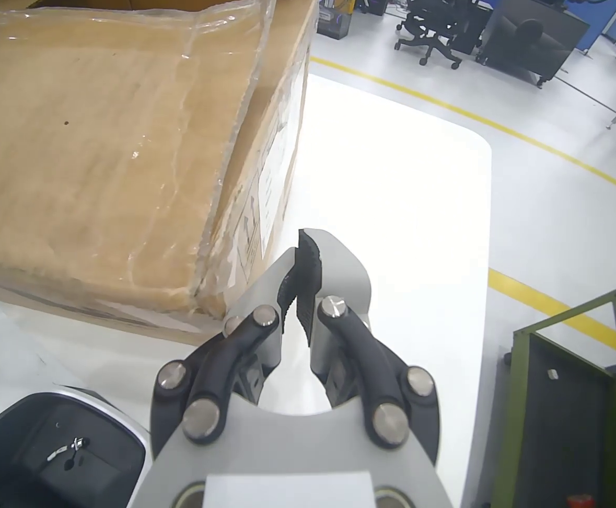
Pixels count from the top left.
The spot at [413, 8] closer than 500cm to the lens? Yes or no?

Yes.

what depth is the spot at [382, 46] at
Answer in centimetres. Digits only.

244.1

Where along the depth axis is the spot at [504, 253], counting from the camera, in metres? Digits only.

1.186

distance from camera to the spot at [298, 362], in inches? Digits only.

8.4

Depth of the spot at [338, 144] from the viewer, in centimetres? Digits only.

38.6

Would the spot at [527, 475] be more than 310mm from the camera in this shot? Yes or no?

Yes.

